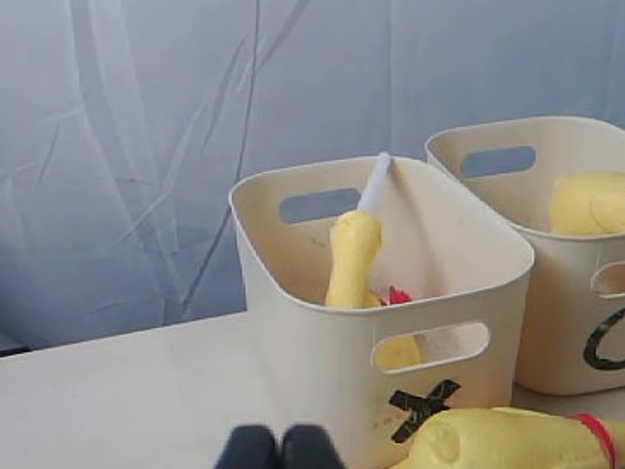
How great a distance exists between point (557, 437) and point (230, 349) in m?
0.30

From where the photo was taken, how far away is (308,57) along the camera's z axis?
840mm

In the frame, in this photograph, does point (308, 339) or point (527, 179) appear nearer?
point (308, 339)

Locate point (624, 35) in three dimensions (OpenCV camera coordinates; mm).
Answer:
(331, -212, 933)

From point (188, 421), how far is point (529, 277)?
0.28 meters

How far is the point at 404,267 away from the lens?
2.507 feet

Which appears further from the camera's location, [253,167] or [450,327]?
[253,167]

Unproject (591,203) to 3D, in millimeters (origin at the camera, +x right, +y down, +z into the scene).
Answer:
(222, -24, 689)

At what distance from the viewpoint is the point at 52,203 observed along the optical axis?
861 millimetres

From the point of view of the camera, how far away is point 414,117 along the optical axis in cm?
90.7

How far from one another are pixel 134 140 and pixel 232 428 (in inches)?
13.30

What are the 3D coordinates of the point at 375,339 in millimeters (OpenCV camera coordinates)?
(38, 64, 516)

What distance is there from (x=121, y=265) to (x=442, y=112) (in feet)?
1.25

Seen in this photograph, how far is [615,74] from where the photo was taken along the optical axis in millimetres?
953

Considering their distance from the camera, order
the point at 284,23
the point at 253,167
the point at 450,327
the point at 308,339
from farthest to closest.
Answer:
the point at 253,167
the point at 284,23
the point at 450,327
the point at 308,339

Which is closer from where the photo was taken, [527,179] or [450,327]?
[450,327]

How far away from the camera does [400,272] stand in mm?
769

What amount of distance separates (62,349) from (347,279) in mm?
281

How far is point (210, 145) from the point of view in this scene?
0.86 m

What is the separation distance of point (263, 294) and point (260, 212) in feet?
0.46

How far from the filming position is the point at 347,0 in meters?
0.82

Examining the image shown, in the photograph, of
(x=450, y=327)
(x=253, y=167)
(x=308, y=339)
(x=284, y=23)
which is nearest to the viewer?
(x=308, y=339)

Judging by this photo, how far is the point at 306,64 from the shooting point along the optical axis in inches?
33.20
